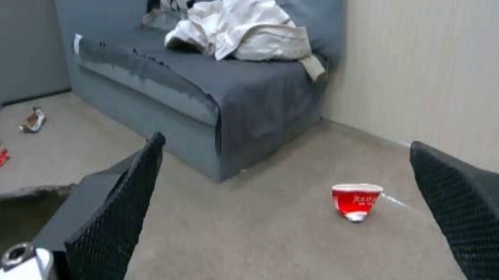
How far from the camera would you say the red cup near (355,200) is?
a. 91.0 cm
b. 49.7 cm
a.
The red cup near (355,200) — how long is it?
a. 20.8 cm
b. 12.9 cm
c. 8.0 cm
b.
